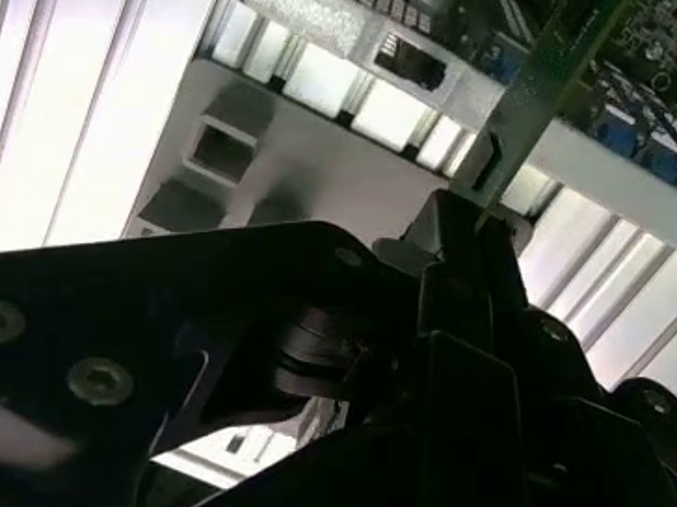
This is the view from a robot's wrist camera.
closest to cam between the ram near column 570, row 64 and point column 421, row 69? The ram near column 570, row 64 is closer.
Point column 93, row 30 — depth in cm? That's 39.2 cm.
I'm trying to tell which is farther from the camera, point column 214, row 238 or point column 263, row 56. Farther: point column 263, row 56
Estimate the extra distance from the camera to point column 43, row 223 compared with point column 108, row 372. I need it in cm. by 37.9 cm
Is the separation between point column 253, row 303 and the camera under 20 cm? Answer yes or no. yes
